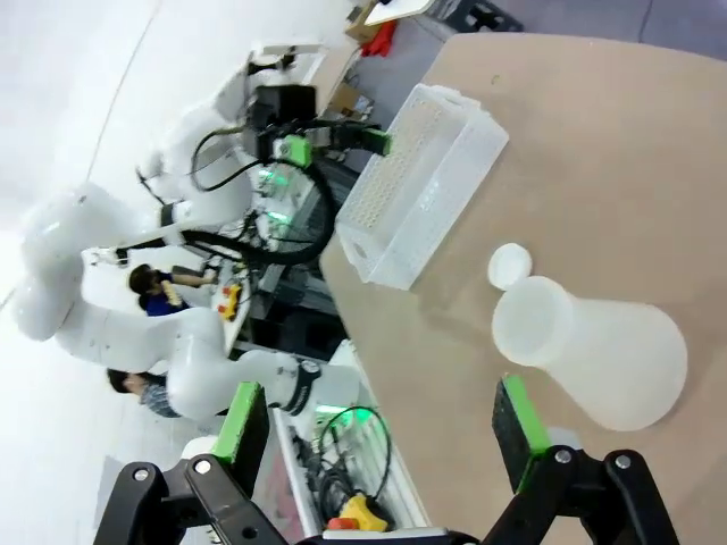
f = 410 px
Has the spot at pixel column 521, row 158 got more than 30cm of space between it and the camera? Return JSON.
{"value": true}
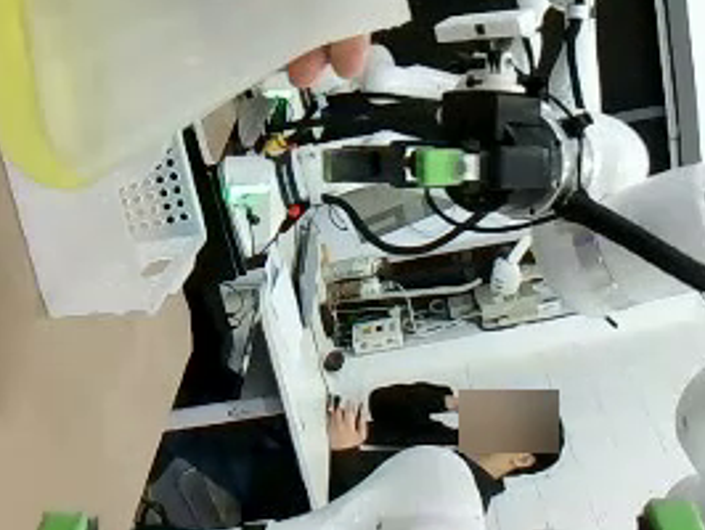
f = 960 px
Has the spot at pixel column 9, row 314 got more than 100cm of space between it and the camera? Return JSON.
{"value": false}
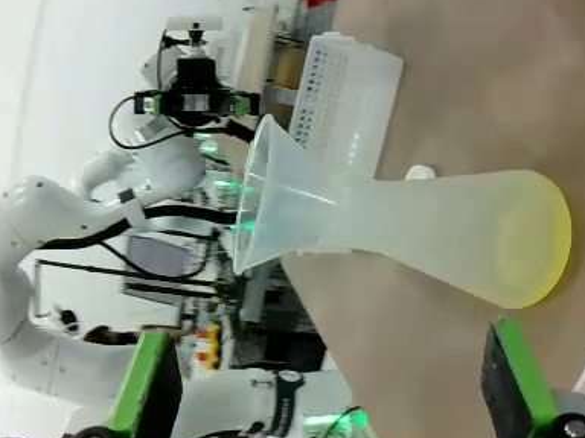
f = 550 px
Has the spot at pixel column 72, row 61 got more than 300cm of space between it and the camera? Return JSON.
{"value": true}
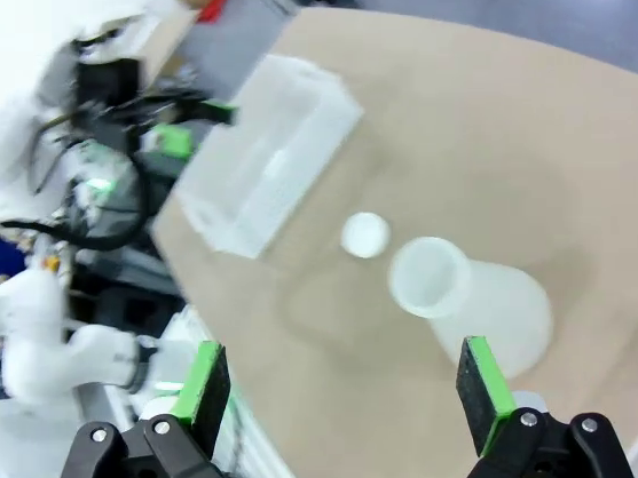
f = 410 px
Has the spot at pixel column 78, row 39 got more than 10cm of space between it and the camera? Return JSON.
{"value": true}
